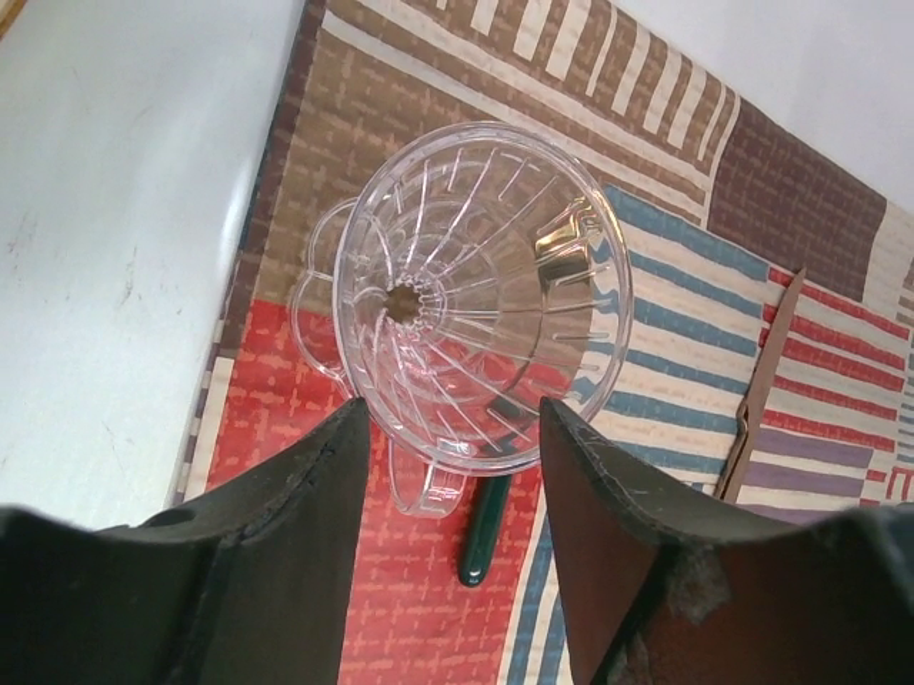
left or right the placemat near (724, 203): right
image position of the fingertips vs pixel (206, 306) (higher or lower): lower
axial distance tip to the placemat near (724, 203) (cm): 20
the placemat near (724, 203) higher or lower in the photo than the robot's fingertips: higher
